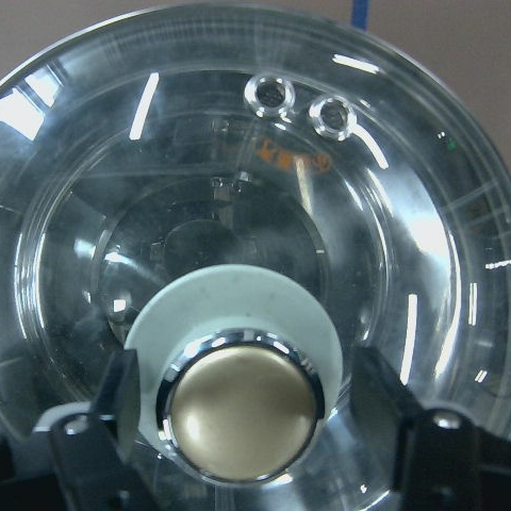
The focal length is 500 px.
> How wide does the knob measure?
Around 3.7 centimeters.
